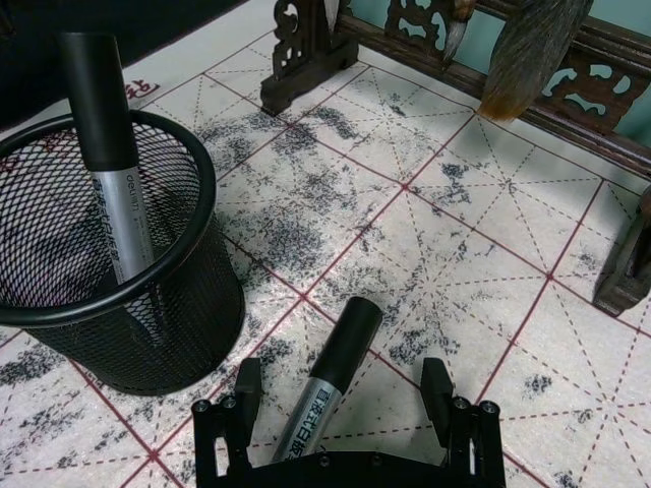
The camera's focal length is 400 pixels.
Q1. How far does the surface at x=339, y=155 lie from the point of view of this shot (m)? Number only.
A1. 0.276

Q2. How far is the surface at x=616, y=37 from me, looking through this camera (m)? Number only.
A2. 0.176

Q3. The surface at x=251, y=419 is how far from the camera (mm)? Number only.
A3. 140

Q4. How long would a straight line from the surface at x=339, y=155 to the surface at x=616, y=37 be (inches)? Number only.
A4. 6.2

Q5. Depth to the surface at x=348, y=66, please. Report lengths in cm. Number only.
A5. 33.2

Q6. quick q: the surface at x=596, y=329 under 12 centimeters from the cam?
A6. no

